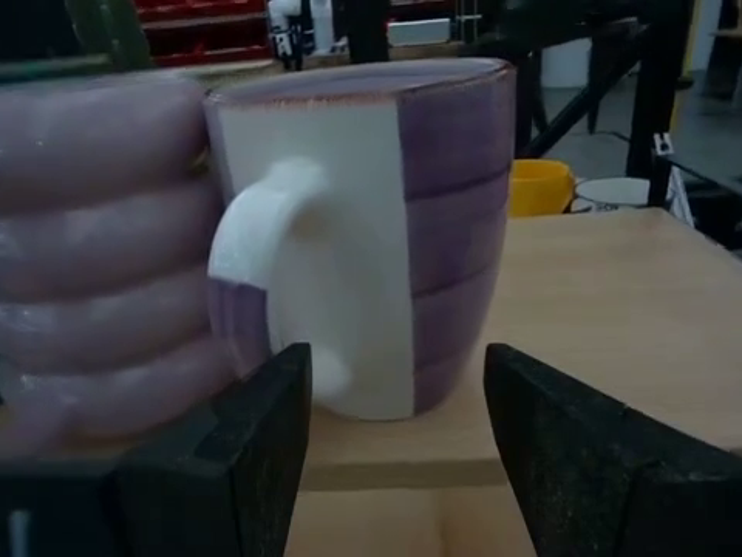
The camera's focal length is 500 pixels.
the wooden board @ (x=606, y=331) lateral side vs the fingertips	Right
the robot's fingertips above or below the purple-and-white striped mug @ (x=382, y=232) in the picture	Below
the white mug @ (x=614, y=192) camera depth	45 cm
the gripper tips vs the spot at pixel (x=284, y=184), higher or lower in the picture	Lower
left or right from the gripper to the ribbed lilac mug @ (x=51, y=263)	Left
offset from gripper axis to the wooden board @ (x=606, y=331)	9 cm right, 3 cm down
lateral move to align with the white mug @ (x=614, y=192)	22 cm right
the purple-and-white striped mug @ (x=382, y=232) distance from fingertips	3 cm
